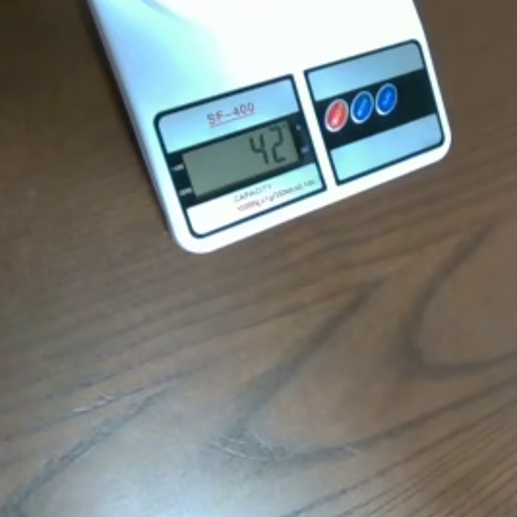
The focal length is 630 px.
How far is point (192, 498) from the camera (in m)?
0.270
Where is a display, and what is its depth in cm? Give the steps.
Pixel: (239, 159)
Edges: (191, 175), (294, 139)
Size in the image = sqrt((294 - 191)^2 + (175 - 139)^2) = 109 px
Physical size: about 5.0 cm
Distance = focal length * physical size / size in the image = 630 * 5.0 / 109 = 28.9 cm
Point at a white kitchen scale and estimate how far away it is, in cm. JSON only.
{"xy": [273, 68], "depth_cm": 28.2}
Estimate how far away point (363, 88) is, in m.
0.302
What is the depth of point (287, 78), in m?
0.285
